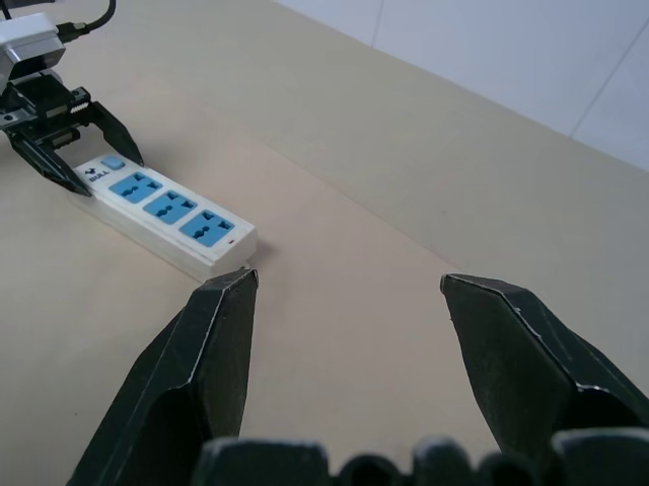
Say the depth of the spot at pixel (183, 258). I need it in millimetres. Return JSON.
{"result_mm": 324}
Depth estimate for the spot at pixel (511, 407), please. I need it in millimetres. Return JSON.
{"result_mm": 72}
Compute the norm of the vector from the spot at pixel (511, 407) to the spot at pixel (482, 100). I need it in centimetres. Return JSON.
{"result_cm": 71.5}
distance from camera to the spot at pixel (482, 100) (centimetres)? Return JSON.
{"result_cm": 68.5}
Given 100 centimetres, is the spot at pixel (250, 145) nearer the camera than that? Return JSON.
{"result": true}
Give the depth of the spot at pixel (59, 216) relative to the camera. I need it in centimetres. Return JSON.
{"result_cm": 36.2}
